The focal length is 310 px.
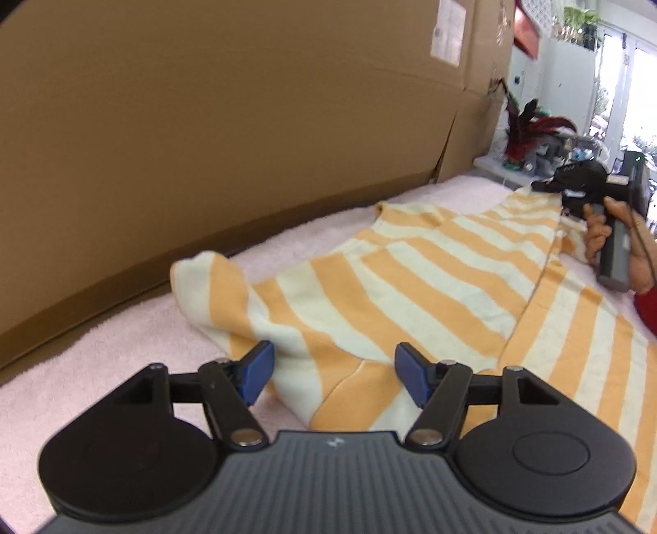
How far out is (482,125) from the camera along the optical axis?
0.507 m

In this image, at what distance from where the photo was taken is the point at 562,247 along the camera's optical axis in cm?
29.2

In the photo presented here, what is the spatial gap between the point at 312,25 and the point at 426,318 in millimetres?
233

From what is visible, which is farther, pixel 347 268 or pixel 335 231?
pixel 335 231

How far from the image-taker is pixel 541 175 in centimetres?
52.4

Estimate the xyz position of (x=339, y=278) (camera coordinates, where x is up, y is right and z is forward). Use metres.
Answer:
(-0.004, 0.002, 0.219)

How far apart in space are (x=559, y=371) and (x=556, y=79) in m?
1.163

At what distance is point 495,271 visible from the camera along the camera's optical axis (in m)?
0.243

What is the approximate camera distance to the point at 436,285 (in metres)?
0.228

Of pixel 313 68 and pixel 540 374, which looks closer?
pixel 540 374

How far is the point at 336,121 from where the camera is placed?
0.255 meters

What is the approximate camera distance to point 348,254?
239mm

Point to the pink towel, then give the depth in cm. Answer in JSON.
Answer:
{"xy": [103, 370], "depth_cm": 14.0}

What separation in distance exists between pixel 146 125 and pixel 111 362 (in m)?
0.149

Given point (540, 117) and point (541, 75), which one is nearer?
point (540, 117)

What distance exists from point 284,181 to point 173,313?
144 millimetres

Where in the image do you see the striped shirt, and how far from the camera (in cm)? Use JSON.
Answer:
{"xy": [411, 288], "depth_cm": 22.2}

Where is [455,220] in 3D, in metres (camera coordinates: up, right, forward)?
(0.054, 0.124, 0.299)

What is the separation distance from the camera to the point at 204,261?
0.556 feet
